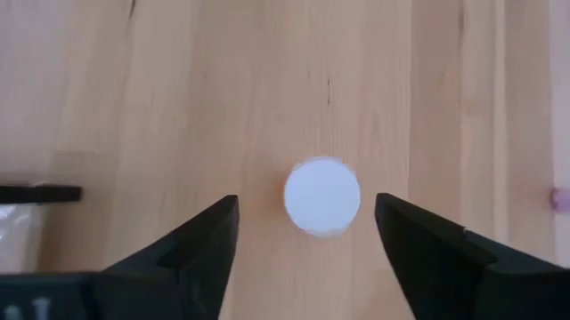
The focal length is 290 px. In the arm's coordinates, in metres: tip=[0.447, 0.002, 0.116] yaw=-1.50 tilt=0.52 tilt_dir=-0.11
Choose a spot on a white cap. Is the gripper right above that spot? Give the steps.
White cap: at (322, 196)
Going straight down, the gripper lands at: (292, 205)
Error right in the image: about 0.017 m
Error up in the image: about 0.005 m
Image right, in the arm's axes = (cos(yaw), sin(yaw)) = (cos(-1.50), sin(-1.50)) = (0.071, -0.997)
Image up, in the arm's axes = (-sin(yaw), cos(yaw)) = (0.997, 0.071)
Move = error right * image right + error up * image up = 0.017 * (0.071, -0.997) + 0.005 * (0.997, 0.071) = (0.006, -0.017) m
Goal = tip + move = (0.447, 0.002) + (0.006, -0.017) = (0.453, -0.015) m
Distance to move = sqrt(0.006^2 + (-0.017)^2) = 0.018 m
Lined up (within 0.02 m)? 0.018 < 0.02, so yes
